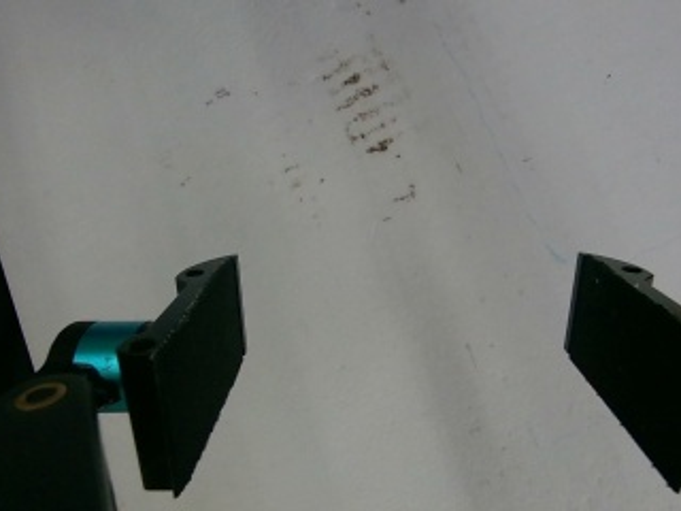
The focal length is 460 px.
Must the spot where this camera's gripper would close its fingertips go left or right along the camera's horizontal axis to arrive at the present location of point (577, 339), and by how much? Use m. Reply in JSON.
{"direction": "right", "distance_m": 0.042}

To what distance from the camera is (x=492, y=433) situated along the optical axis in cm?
24.9

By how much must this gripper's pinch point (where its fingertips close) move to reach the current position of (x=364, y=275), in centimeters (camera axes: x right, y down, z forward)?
(0.1, 0.5, 15.3)

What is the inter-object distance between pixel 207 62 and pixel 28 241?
154 millimetres

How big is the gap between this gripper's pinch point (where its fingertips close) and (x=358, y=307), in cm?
15.3

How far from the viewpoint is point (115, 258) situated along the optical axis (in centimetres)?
27.9

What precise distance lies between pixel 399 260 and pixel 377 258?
0.040ft

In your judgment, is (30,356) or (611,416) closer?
(611,416)

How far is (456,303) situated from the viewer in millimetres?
258

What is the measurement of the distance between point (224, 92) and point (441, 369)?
8.23 inches

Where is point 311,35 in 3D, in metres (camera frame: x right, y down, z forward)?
(-0.017, -0.136, 0.285)

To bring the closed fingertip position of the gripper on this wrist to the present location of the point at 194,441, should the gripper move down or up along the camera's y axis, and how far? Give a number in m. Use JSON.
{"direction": "down", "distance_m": 0.025}

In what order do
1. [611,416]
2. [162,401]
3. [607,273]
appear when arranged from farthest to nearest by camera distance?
[611,416], [607,273], [162,401]

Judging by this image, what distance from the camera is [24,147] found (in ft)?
0.963

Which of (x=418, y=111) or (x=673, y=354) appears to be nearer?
(x=673, y=354)

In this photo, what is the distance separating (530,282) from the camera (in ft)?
0.841

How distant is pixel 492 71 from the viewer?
0.894ft

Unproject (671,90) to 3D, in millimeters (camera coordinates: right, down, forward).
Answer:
(194, -97, 262)

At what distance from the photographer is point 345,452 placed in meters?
0.254

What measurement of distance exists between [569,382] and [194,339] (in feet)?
0.765

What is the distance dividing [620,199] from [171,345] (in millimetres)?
267

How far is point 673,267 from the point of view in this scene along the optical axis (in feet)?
0.821

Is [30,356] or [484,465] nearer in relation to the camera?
[484,465]

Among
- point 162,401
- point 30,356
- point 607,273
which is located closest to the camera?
point 162,401

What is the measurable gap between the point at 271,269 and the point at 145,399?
205 millimetres

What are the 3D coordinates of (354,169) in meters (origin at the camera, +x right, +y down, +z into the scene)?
(0.008, -0.051, 0.273)

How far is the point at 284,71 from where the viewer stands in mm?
284
